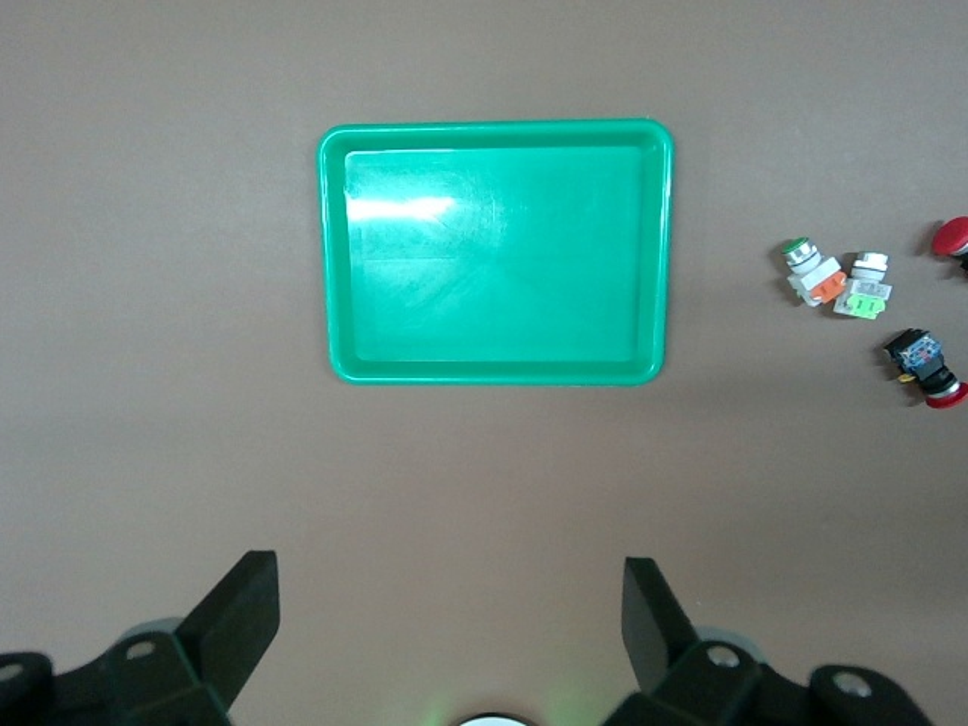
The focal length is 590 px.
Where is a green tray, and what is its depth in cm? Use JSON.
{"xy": [495, 253], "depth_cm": 59.2}
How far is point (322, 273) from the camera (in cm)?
60.5
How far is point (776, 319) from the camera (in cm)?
59.5
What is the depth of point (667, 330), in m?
0.60
